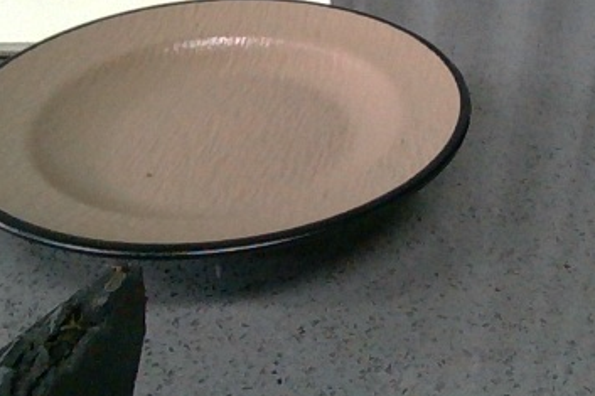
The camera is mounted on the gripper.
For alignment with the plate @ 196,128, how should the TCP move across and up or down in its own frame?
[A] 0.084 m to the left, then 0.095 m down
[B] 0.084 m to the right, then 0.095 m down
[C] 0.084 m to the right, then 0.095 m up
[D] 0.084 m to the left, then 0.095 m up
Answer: [A]
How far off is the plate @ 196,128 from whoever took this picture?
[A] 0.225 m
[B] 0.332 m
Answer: [B]
